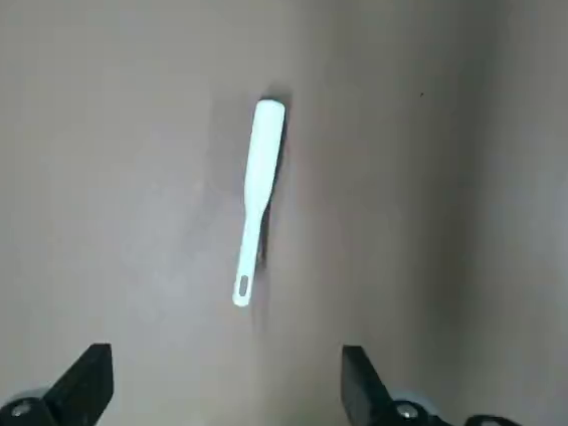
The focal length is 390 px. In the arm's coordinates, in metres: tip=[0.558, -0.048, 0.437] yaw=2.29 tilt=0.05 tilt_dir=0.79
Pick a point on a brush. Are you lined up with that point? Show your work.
Brush: at (257, 197)
Where the gripper would land: (247, 212)
Gap right in the picture: about 0.014 m
Gap up in the picture: about 0.021 m
Picture right, in the arm's axes = (cos(yaw), sin(yaw)) = (cos(2.29), sin(2.29)) = (-0.659, 0.752)
Picture up, in the arm's axes = (-sin(yaw), cos(yaw)) = (-0.752, -0.659)
Move = gap right * picture right + gap up * picture up = 0.014 * (-0.659, 0.752) + 0.021 * (-0.752, -0.659) = (-0.025, -0.003) m
New position = tip + move = (0.558, -0.048) + (-0.025, -0.003) = (0.533, -0.051) m
Distance to move = sqrt((-0.025)^2 + (-0.003)^2) = 0.025 m
Lined up (within 0.02 m)? 0.025 >= 0.02, so no
